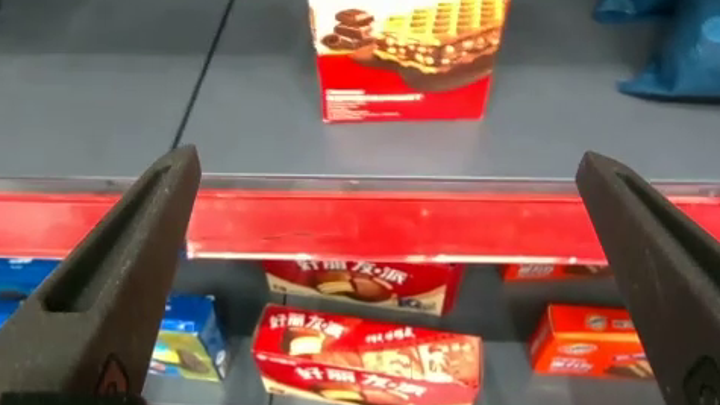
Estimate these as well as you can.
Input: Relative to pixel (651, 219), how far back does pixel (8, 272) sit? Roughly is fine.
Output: Around 45 cm, I think.
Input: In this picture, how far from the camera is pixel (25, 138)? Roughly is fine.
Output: Around 28 cm.
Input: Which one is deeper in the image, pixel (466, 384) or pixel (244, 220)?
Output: Pixel (466, 384), by depth.
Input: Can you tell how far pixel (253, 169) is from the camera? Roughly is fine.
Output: It's about 27 cm away.
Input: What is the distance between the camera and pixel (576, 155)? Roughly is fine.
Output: Roughly 27 cm.
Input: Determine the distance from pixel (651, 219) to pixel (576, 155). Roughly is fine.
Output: About 19 cm apart.
